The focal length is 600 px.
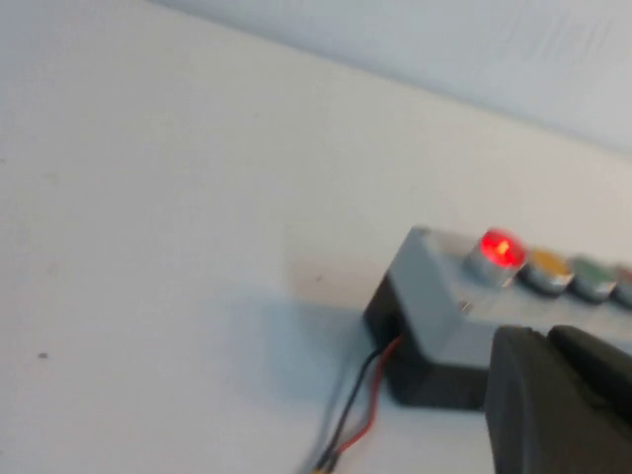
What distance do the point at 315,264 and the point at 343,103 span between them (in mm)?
324

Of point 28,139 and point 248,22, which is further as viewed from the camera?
point 248,22

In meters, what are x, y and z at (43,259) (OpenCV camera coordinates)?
(-0.144, 0.008, 0.327)

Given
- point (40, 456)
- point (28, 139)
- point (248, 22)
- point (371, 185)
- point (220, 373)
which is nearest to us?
point (40, 456)

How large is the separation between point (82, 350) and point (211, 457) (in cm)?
8.1

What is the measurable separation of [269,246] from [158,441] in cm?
17.0

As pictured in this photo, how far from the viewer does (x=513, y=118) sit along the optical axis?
83.1 centimetres

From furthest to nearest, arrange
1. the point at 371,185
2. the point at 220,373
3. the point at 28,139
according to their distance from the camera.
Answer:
the point at 371,185
the point at 28,139
the point at 220,373

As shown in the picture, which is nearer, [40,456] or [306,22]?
[40,456]

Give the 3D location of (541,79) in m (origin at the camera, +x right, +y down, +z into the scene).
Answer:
(0.311, -0.222, 0.809)

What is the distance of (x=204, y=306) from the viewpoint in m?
0.34

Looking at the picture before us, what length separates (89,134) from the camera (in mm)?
451

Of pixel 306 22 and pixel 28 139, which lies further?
pixel 306 22

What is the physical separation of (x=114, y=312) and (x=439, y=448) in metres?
0.18

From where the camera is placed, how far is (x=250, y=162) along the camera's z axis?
0.49 meters

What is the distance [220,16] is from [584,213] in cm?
48.9

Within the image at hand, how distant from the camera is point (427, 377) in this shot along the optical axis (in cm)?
31.8

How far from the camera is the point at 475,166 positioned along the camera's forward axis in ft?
2.10

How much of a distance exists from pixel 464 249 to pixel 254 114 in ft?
1.00

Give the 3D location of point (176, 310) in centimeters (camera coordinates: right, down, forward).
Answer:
(-7.3, 3.6, 32.6)

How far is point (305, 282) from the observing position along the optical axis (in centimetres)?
38.1

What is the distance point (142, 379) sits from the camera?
0.28m

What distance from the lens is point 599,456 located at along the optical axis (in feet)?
0.24
